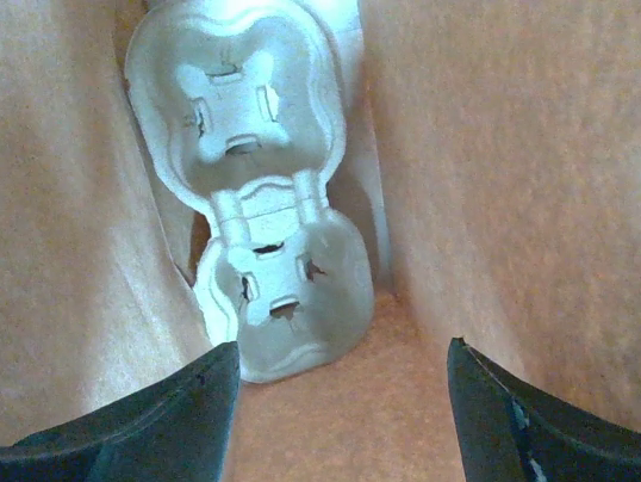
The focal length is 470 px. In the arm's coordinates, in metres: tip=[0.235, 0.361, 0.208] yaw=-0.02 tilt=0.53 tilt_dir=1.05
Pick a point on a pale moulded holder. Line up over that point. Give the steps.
Pale moulded holder: at (219, 137)
Spot straight below the gripper: (273, 213)
Error right in the picture ≈ -0.030 m
Error up in the picture ≈ 0.048 m
Picture right, in the arm's axes = (cos(yaw), sin(yaw)) = (cos(-0.02), sin(-0.02)) = (1.000, -0.020)
Picture up, in the arm's axes = (-sin(yaw), cos(yaw)) = (0.020, 1.000)
Move = error right * picture right + error up * picture up = -0.030 * (1.000, -0.020) + 0.048 * (0.020, 1.000) = (-0.029, 0.049) m
New position = tip + move = (0.235, 0.361) + (-0.029, 0.049) = (0.206, 0.410) m
Length of the move = sqrt((-0.029)^2 + 0.049^2) = 0.057 m
Lined up to begin with (within 0.02 m)? 0.057 >= 0.02, so no
